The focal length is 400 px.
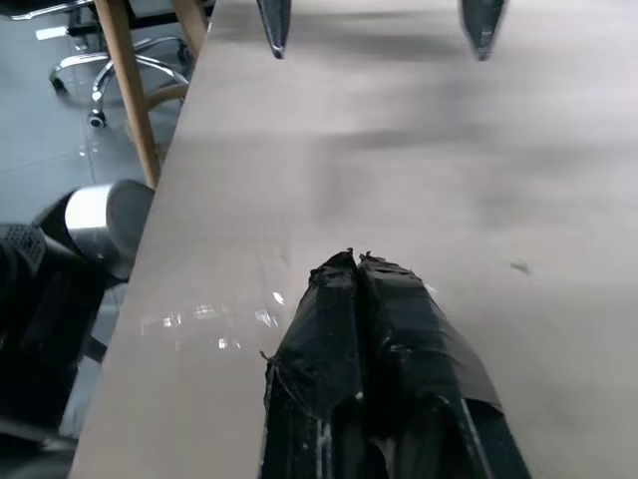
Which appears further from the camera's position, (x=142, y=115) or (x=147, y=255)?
(x=142, y=115)

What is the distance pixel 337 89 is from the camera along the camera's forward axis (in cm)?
26.2

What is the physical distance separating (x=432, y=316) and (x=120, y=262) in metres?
0.350

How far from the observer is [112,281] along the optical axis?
348mm

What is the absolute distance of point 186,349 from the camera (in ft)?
0.519

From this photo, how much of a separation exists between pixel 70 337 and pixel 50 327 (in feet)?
0.055

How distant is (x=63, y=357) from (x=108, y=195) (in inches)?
5.92

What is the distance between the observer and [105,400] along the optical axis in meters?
0.146

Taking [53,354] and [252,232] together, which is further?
[53,354]

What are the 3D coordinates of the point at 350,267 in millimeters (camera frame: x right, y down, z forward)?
(8, 6, 88)

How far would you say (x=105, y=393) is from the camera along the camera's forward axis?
14.7 centimetres

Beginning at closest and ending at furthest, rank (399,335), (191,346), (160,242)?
(399,335), (191,346), (160,242)

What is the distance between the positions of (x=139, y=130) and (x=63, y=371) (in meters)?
0.826

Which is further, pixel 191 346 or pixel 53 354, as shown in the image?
pixel 53 354

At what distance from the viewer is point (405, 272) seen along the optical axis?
0.084 meters

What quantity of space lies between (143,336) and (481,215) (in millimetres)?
164

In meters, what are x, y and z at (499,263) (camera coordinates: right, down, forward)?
(0.083, 0.011, 0.174)

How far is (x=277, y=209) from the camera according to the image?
200 millimetres

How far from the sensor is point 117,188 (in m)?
0.374

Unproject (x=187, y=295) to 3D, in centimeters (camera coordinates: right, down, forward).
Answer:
(-5.6, 2.5, 17.4)

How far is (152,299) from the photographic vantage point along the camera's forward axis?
17.3 centimetres

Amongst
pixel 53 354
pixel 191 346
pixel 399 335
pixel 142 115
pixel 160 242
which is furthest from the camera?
pixel 142 115

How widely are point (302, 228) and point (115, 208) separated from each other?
24.8cm
